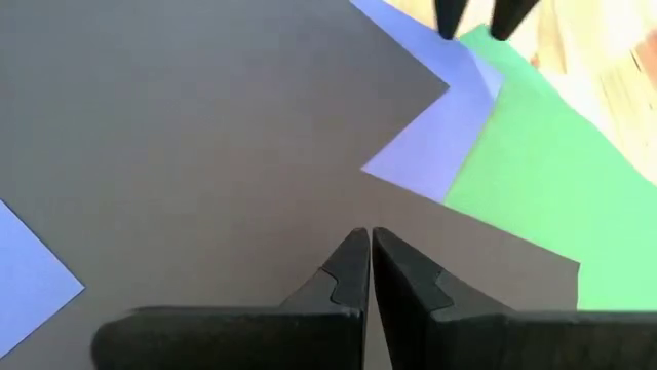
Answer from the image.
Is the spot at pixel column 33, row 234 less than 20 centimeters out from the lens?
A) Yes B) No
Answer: A
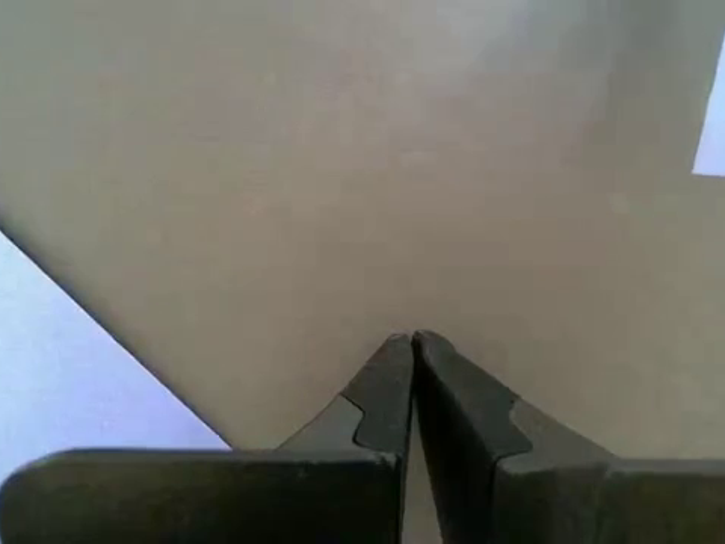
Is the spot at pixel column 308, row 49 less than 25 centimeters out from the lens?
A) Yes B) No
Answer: A
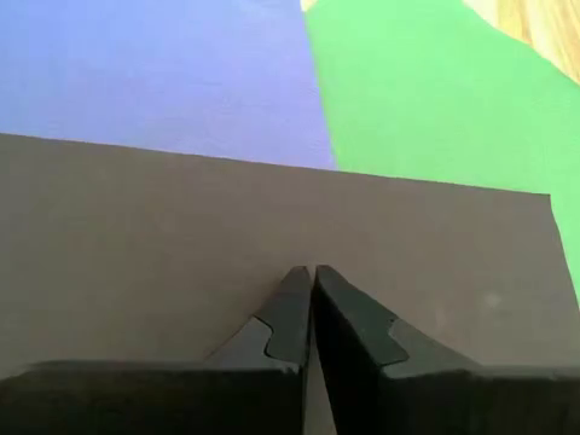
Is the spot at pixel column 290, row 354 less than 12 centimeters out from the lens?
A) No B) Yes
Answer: B
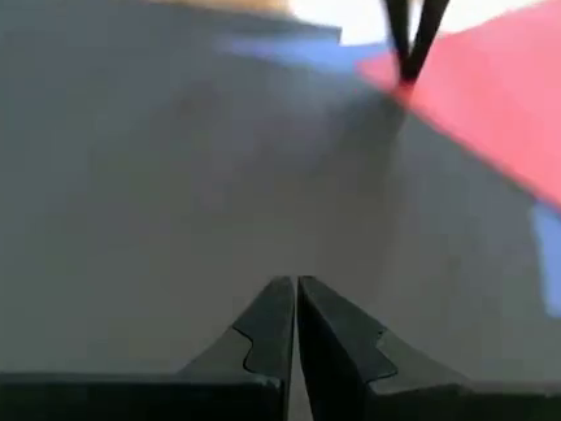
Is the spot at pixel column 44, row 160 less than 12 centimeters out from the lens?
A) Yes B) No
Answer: B
